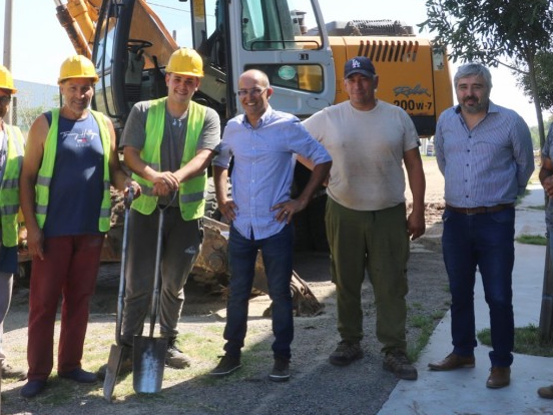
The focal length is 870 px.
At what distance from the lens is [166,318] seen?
5658 millimetres

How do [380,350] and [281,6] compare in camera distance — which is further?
[281,6]

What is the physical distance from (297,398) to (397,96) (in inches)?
234

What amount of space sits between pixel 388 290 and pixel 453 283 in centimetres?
40

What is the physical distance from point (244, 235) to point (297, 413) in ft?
3.71

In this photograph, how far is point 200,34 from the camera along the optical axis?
8.59 m

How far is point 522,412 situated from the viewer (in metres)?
4.89

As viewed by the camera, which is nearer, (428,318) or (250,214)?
(250,214)

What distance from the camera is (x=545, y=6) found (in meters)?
6.11

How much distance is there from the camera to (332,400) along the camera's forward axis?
5116 millimetres

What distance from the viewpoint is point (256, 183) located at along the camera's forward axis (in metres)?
5.36

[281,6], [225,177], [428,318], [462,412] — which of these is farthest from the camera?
[281,6]

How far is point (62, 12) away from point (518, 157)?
5.80 m

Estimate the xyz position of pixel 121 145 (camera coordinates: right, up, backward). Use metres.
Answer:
(-0.96, 0.38, -5.32)

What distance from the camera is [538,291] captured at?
8.31m

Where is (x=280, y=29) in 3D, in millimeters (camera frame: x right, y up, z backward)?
(35, 1699, -8296)

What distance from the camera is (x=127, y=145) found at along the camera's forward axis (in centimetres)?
525

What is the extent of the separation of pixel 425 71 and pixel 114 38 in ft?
13.5

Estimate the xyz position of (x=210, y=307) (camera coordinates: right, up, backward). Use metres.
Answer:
(-0.58, -0.88, -7.71)

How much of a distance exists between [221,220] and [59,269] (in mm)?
2956

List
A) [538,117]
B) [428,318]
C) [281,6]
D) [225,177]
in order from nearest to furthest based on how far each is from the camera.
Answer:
1. [225,177]
2. [428,318]
3. [281,6]
4. [538,117]

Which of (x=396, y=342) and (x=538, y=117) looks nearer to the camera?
(x=396, y=342)

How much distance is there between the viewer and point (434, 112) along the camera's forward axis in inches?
415
